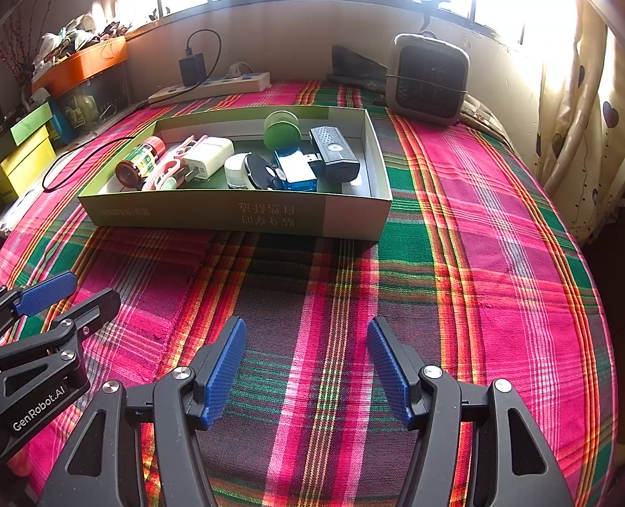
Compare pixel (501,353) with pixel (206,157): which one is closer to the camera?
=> That's pixel (501,353).
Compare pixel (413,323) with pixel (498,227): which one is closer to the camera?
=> That's pixel (413,323).
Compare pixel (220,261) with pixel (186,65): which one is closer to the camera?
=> That's pixel (220,261).
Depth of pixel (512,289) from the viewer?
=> It's 13.8 centimeters away.
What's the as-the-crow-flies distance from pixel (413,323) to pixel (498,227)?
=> Estimated: 13.3 centimeters.
